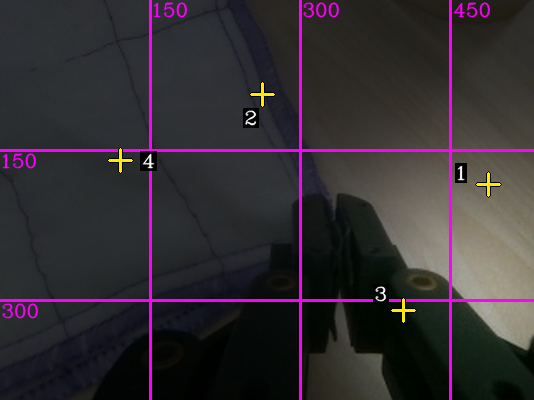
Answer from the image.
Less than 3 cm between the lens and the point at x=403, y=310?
no
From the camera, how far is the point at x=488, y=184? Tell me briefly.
11.9 cm or so.
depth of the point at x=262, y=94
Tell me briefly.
Close to 12.7 cm.
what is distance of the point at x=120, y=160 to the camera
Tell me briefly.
Somewhere near 12.0 cm.
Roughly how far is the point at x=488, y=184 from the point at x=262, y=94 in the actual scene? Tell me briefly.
approx 8.4 cm
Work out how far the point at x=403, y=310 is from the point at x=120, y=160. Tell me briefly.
I'd say 9.7 cm.
